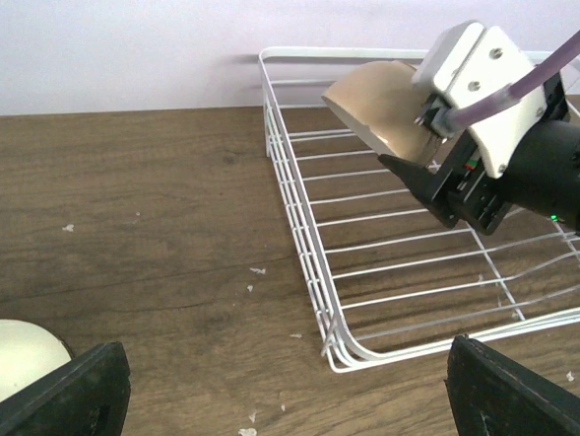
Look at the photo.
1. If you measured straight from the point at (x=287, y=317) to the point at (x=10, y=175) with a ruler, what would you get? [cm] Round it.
about 31 centimetres
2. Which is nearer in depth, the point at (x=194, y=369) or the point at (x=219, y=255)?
the point at (x=194, y=369)
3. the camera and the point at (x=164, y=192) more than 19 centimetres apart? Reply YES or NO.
YES
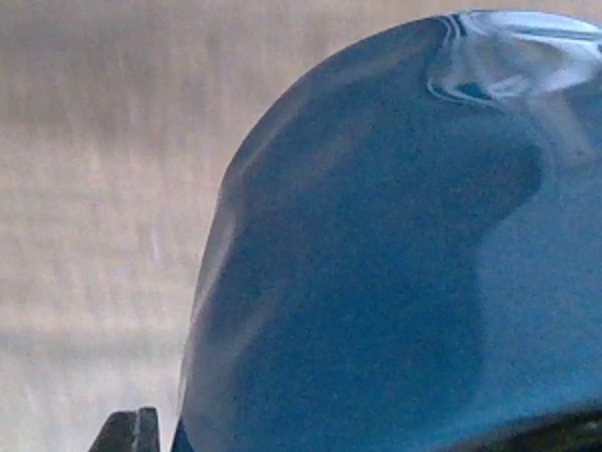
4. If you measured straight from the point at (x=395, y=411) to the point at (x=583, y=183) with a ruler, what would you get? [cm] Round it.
about 3 centimetres
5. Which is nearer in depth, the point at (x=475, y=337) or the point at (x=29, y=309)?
the point at (x=475, y=337)
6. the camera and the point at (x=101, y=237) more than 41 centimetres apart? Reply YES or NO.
NO
